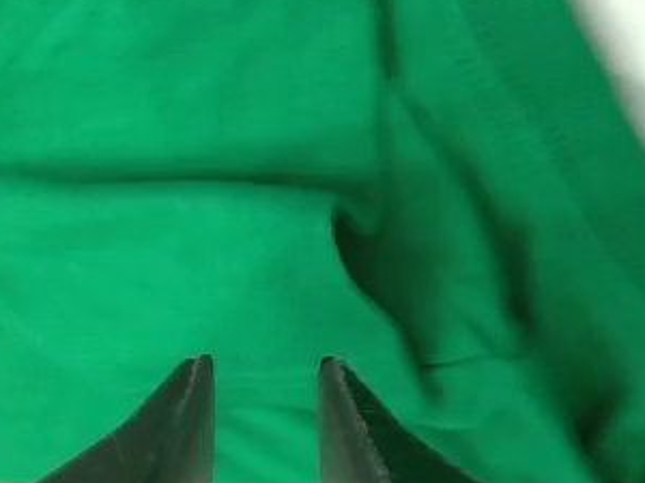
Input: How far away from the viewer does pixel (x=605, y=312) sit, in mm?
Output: 182 millimeters
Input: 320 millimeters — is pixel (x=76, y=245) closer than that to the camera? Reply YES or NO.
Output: YES
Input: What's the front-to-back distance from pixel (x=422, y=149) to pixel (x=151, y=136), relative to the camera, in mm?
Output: 31 millimeters
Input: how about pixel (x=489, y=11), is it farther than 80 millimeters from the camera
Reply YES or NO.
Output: YES
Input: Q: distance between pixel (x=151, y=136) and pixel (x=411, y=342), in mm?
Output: 86 millimeters
